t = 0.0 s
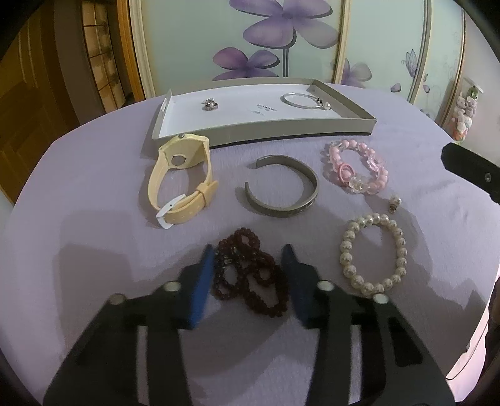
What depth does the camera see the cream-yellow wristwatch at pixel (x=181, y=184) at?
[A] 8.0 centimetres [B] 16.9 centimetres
B
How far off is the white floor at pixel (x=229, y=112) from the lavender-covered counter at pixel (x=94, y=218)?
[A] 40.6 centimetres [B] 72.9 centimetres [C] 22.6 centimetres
C
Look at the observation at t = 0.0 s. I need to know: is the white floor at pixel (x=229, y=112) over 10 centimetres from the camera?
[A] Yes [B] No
A
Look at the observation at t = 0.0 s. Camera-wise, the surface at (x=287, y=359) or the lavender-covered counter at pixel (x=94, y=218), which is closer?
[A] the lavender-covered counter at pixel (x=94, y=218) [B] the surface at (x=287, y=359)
B
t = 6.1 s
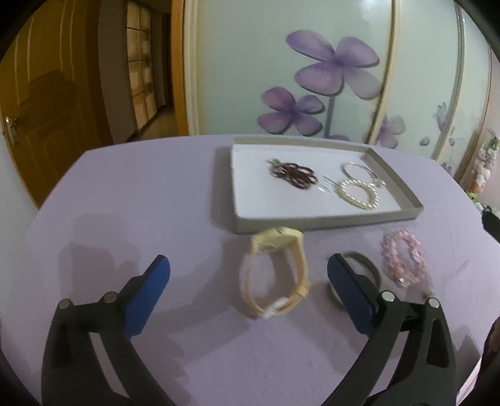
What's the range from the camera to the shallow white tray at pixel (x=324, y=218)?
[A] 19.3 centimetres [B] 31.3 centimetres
A
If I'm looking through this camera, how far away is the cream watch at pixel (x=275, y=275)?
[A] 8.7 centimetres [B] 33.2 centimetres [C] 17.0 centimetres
C
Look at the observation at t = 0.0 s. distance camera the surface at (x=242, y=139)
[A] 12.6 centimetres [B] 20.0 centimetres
B
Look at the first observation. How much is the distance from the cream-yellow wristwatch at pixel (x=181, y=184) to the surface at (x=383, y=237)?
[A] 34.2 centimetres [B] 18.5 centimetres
B
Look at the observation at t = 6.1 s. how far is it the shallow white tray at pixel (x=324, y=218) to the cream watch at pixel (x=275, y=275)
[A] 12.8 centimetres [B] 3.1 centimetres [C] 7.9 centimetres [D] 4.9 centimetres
C
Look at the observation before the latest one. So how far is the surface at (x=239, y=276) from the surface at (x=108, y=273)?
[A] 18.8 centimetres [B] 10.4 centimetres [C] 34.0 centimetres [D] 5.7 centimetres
B
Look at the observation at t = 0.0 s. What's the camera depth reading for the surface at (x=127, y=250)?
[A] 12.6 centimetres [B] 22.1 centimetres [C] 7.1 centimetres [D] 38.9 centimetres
A
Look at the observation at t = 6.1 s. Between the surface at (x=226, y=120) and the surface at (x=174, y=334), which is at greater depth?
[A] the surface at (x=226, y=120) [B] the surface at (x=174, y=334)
A
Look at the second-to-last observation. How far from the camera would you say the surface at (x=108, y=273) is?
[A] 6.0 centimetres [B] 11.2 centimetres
B
